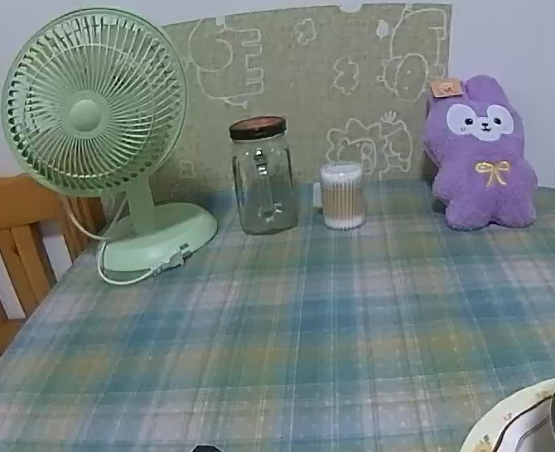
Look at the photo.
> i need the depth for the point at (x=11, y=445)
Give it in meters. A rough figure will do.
approx. 0.38 m
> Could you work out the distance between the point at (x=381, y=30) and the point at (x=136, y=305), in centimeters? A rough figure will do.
approx. 48 cm
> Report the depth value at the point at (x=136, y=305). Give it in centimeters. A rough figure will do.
approx. 56 cm
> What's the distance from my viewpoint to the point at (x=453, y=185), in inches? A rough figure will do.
approx. 24 in
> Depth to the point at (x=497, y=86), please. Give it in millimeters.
approx. 659 mm
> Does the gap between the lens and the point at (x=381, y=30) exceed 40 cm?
yes
